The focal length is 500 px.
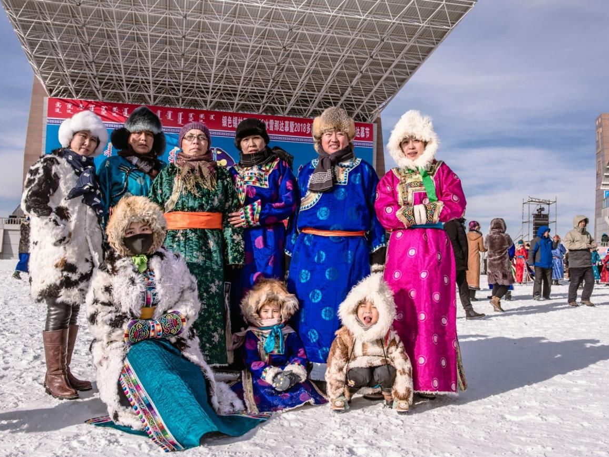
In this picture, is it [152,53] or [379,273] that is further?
[152,53]

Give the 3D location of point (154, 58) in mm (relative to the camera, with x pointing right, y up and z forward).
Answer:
(-4310, 4876, 14467)

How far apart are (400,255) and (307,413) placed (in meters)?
0.92

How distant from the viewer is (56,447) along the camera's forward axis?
71.6 inches

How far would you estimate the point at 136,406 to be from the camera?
2029 millimetres

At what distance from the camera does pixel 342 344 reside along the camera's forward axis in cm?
249

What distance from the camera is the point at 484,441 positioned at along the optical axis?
2.03 meters

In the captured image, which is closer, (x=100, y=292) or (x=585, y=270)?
(x=100, y=292)

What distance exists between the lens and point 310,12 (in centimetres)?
1188

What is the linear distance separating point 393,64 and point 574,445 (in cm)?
1350

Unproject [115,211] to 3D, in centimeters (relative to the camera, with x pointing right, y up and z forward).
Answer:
(-86, 8, 228)

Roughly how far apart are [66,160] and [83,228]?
352 millimetres

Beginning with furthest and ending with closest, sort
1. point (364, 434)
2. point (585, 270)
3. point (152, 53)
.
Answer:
point (152, 53)
point (585, 270)
point (364, 434)

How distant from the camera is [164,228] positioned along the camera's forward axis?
7.66ft

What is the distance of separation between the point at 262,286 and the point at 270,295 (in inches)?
2.8

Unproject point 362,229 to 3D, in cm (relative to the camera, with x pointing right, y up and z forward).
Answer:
(32, 0, 281)

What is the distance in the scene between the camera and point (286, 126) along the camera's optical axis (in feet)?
49.1

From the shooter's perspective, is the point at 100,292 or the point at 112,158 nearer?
the point at 100,292

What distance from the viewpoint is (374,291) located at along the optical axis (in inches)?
96.0

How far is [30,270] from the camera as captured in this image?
249 cm

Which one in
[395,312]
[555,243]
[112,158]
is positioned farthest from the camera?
[555,243]

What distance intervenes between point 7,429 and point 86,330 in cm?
258

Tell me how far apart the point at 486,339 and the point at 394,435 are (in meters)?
2.90
